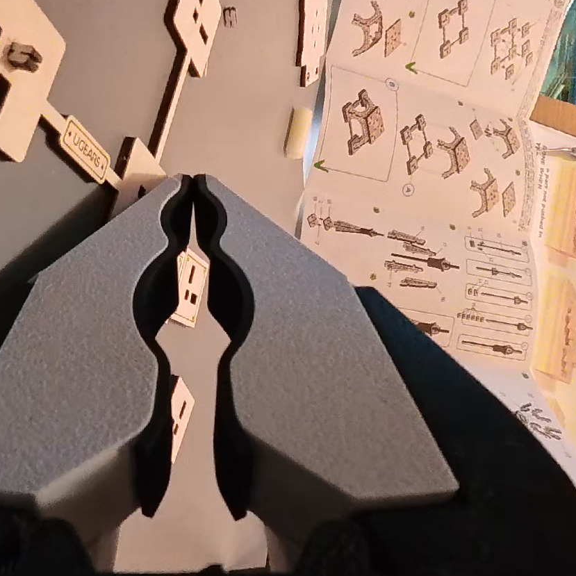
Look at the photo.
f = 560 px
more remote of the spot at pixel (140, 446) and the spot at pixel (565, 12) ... The spot at pixel (565, 12)
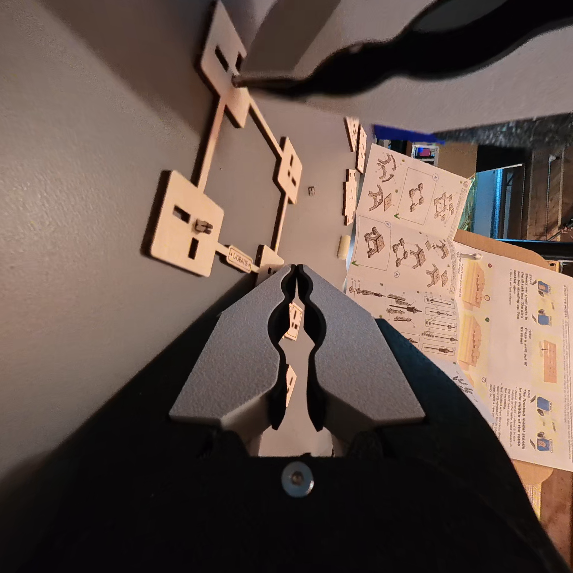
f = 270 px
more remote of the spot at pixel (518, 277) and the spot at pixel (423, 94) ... The spot at pixel (518, 277)
